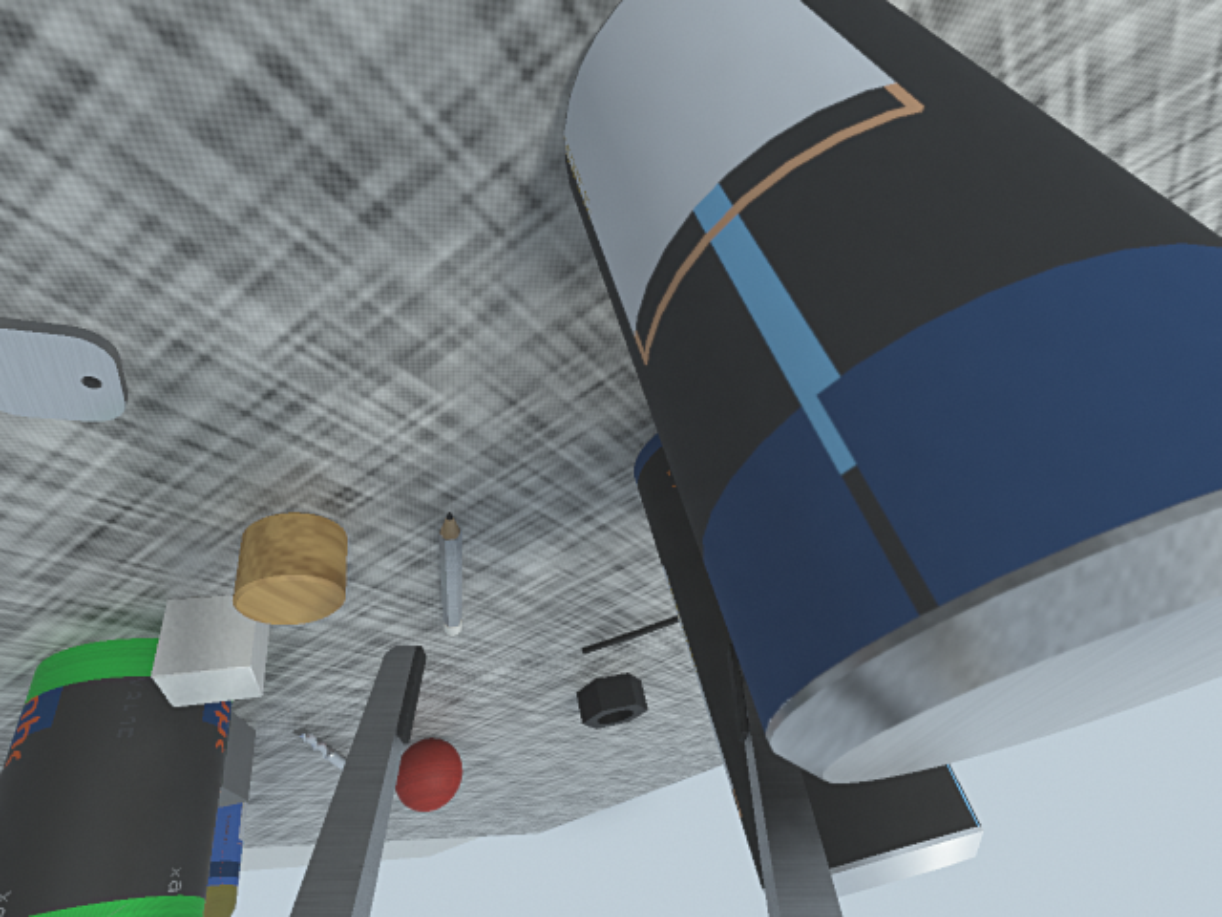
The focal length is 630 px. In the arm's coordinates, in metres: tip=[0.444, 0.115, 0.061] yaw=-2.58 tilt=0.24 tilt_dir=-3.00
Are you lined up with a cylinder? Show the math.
Cylinder: at (291, 570)
Spot straight below the gripper: (519, 365)
Gap right in the image: about -0.078 m
Gap up in the image: about -0.048 m
Image right, in the arm's axes = (cos(yaw), sin(yaw)) = (cos(-2.58), sin(-2.58)) = (-0.846, -0.533)
Image up, in the arm's axes = (-sin(yaw), cos(yaw)) = (0.533, -0.846)
Move = gap right * image right + gap up * image up = -0.078 * (-0.846, -0.533) + (-0.048) * (0.533, -0.846) = (0.040, 0.082) m
Goal = tip + move = (0.444, 0.115) + (0.040, 0.082) = (0.484, 0.197) m
Length of the move = sqrt(0.040^2 + 0.082^2) = 0.091 m
Lined up (within 0.02 m)? 0.091 >= 0.02, so no
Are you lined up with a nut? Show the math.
Nut: at (611, 700)
Spot straight below the gripper: (519, 365)
Gap right in the image: about 0.023 m
Gap up in the image: about -0.278 m
Image right, in the arm's axes = (cos(yaw), sin(yaw)) = (cos(-2.58), sin(-2.58)) = (-0.846, -0.533)
Image up, in the arm's axes = (-sin(yaw), cos(yaw)) = (0.533, -0.846)
Move = gap right * image right + gap up * image up = 0.023 * (-0.846, -0.533) + (-0.278) * (0.533, -0.846) = (-0.168, 0.223) m
Goal = tip + move = (0.444, 0.115) + (-0.168, 0.223) = (0.276, 0.338) m
Length of the move = sqrt((-0.168)^2 + 0.223^2) = 0.279 m
Lined up (within 0.02 m)? 0.279 >= 0.02, so no
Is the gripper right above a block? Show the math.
Block: at (209, 652)
Spot straight below the gripper: (519, 365)
Gap right in the image: about -0.122 m
Gap up in the image: about -0.090 m
Image right, in the arm's axes = (cos(yaw), sin(yaw)) = (cos(-2.58), sin(-2.58)) = (-0.846, -0.533)
Image up, in the arm's axes = (-sin(yaw), cos(yaw)) = (0.533, -0.846)
Move = gap right * image right + gap up * image up = -0.122 * (-0.846, -0.533) + (-0.090) * (0.533, -0.846) = (0.055, 0.141) m
Goal = tip + move = (0.444, 0.115) + (0.055, 0.141) = (0.499, 0.256) m
Length of the move = sqrt(0.055^2 + 0.141^2) = 0.151 m
Lined up (within 0.02 m)? 0.151 >= 0.02, so no
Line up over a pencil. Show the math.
Pencil: at (451, 575)
Spot straight below the gripper: (519, 365)
Gap right in the image: about -0.038 m
Gap up in the image: about -0.096 m
Image right, in the arm's axes = (cos(yaw), sin(yaw)) = (cos(-2.58), sin(-2.58)) = (-0.846, -0.533)
Image up, in the arm's axes = (-sin(yaw), cos(yaw)) = (0.533, -0.846)
Move = gap right * image right + gap up * image up = -0.038 * (-0.846, -0.533) + (-0.096) * (0.533, -0.846) = (-0.019, 0.101) m
Goal = tip + move = (0.444, 0.115) + (-0.019, 0.101) = (0.425, 0.216) m
Length of the move = sqrt((-0.019)^2 + 0.101^2) = 0.103 m
Lined up before moving (within 0.02 m)? 0.103 >= 0.02, so no
